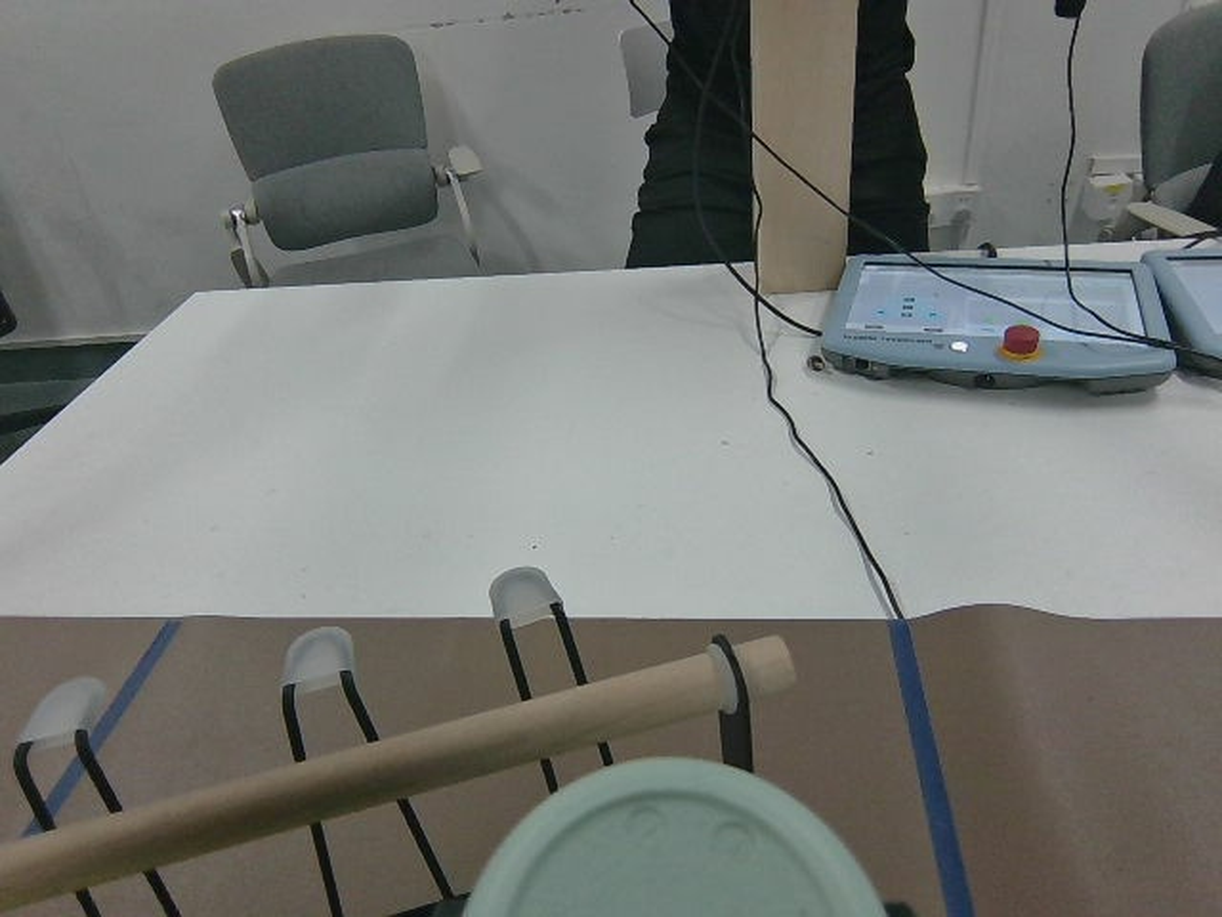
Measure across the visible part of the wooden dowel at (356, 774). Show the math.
True size ≈ 1.3 cm
Endpoints: (349, 749), (365, 806)
Size in the image = √((365 - 349)² + (806 - 749)²) = 59 px
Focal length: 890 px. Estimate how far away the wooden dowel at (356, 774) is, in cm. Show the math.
Depth = focal length × true size / size in the image = 890 × 1.3 / 59 = 19.6 cm
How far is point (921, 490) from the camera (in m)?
0.701
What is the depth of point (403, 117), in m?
2.089
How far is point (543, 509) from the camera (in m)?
0.731
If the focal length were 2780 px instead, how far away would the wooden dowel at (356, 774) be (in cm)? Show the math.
Depth = focal length × true size / size in the image = 2780 × 1.3 / 59 = 61.3 cm
